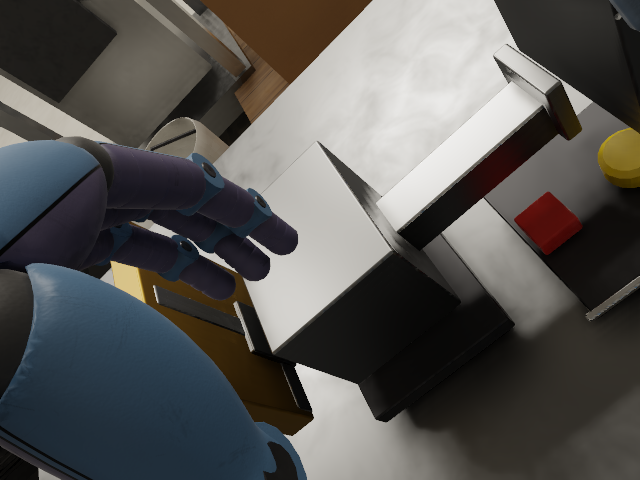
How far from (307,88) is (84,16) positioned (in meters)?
1.582

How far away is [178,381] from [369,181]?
19.26 inches

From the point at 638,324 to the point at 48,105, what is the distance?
4.393 meters

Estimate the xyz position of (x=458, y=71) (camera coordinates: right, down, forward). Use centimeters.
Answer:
(14.2, -17.3, 54.9)

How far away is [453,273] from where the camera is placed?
1.403 feet

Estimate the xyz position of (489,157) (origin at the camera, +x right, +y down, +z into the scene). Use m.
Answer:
(0.110, -0.054, 0.349)

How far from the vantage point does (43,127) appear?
81.29 inches

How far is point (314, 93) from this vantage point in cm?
67.8

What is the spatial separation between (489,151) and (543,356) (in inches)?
6.30

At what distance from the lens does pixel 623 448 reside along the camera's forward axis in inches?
13.53

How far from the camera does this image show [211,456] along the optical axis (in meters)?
0.091

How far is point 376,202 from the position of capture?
15.25 inches

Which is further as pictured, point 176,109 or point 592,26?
point 176,109

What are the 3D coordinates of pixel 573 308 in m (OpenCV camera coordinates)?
(0.187, 0.050, 0.394)

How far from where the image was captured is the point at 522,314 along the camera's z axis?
1.361 ft

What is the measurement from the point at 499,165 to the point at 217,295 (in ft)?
0.730

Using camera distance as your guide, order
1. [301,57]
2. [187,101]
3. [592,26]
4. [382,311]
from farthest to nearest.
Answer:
[187,101] > [301,57] > [382,311] > [592,26]

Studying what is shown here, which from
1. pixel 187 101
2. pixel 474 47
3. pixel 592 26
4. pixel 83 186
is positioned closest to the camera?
pixel 83 186

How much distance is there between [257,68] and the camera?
7.118 ft

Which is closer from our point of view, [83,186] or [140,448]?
[140,448]

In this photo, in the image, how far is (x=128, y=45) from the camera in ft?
6.777

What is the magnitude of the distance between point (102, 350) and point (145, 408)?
0.011 metres

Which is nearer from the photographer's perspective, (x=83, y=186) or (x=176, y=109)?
(x=83, y=186)
